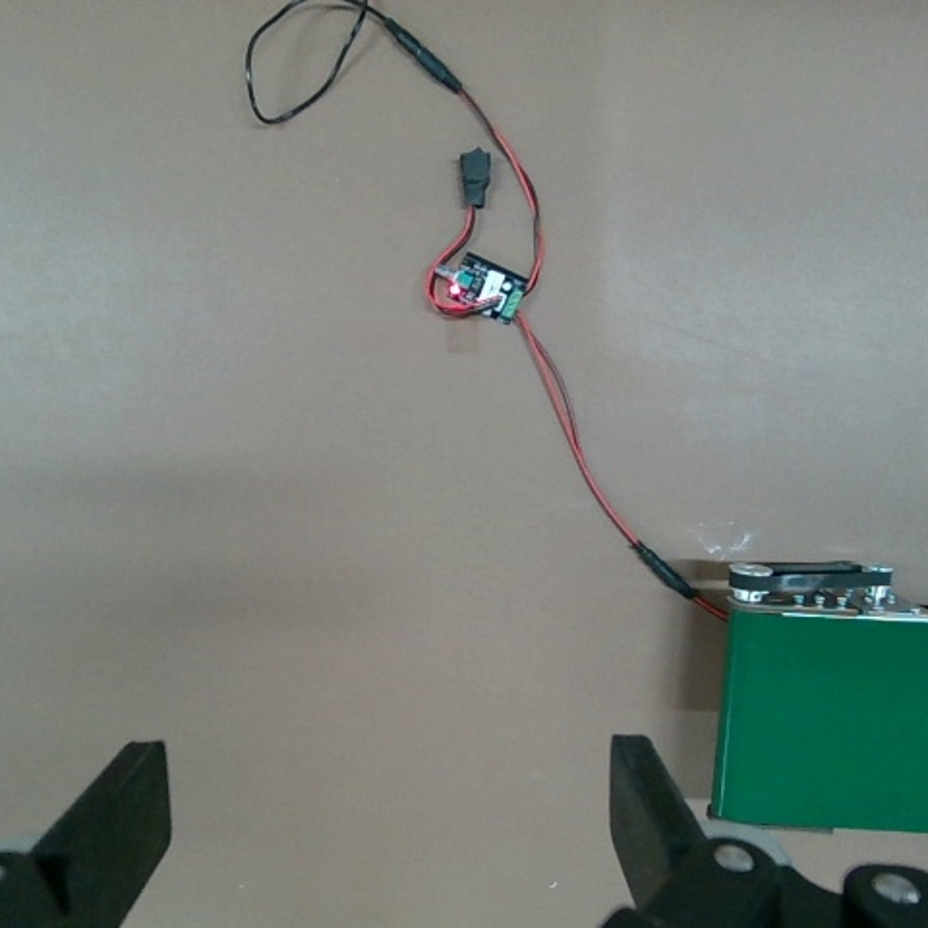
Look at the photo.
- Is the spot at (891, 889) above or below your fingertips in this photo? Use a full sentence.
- The spot at (891, 889) appears below the fingertips in the photo.
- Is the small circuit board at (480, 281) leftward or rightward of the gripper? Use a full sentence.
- To reach the small circuit board at (480, 281), the hand has to go right.
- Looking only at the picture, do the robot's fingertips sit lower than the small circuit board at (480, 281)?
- Yes.
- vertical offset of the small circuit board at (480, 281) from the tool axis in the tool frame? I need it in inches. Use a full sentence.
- Looking through the wrist camera, the vertical separation between the gripper's forward line and the small circuit board at (480, 281) is 6.5 inches up.
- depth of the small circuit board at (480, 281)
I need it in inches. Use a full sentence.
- The small circuit board at (480, 281) has a depth from the camera of 20.9 inches.
